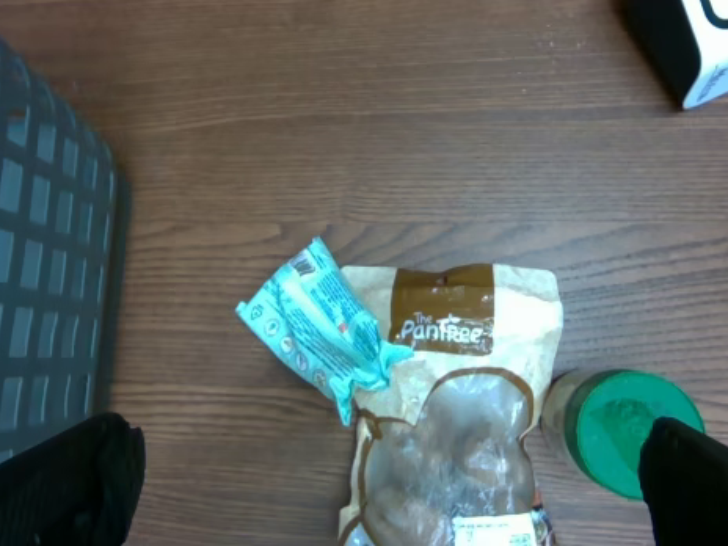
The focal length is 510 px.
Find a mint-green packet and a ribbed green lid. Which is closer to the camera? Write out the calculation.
Mint-green packet: at (305, 313), depth ≈ 33.8 cm
Ribbed green lid: at (622, 397), depth ≈ 26.6 cm
Compare the depths: 26.6 < 33.8
Closer to the camera: ribbed green lid
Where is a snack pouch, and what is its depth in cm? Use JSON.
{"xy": [444, 488], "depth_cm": 30.9}
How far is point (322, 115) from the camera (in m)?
0.405
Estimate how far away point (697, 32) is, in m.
0.323
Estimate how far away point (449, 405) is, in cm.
32.9
